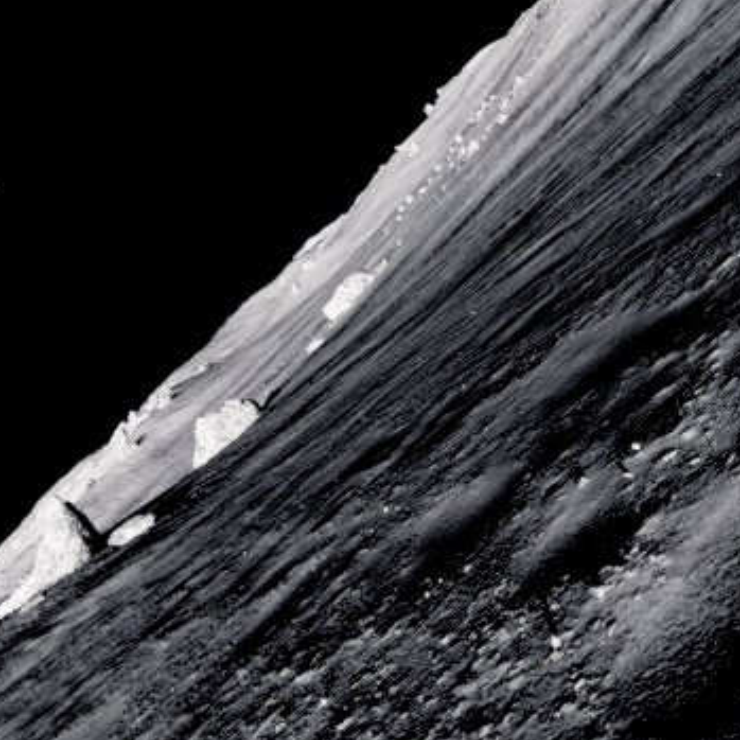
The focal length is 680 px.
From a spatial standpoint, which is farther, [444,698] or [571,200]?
[571,200]

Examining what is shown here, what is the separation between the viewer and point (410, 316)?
21685mm

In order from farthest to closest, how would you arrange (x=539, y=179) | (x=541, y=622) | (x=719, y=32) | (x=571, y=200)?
(x=539, y=179) > (x=719, y=32) > (x=571, y=200) > (x=541, y=622)

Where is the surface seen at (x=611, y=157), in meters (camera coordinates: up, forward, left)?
(5.26, 16.53, -6.02)

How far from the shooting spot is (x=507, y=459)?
450cm

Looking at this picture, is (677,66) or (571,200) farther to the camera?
(677,66)

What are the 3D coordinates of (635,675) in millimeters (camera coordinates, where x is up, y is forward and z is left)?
(-958, 2111, -838)

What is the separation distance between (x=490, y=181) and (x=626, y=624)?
186ft

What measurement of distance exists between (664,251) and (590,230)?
444 centimetres

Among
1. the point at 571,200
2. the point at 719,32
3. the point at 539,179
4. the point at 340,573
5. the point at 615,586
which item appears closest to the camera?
the point at 615,586

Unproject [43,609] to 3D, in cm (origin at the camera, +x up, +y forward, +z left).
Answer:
(-616, 1787, 837)

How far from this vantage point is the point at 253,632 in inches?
216

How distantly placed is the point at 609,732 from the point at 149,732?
4447 mm

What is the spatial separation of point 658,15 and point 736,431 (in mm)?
51693

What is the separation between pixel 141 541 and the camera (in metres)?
18.5

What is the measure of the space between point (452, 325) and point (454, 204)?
54796 millimetres

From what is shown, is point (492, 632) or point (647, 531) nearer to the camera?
point (647, 531)

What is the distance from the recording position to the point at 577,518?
10.4ft

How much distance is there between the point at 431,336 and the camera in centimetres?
1365

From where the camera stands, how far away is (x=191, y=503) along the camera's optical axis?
62.3ft

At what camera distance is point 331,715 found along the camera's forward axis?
11.0ft

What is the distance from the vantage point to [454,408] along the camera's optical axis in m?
6.79

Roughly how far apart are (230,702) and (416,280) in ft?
110
